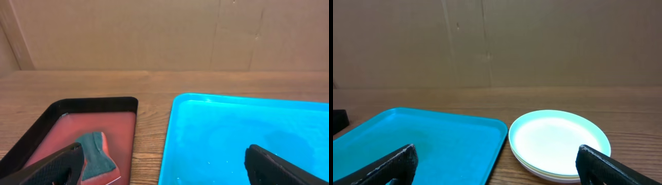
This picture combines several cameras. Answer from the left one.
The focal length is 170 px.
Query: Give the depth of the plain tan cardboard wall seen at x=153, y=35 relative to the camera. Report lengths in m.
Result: 0.556
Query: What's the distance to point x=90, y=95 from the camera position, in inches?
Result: 18.0
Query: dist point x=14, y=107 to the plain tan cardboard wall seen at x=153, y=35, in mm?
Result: 432
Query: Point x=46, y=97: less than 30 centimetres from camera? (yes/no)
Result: no
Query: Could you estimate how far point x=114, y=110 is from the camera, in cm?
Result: 38.7
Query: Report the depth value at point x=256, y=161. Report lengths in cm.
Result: 8.5
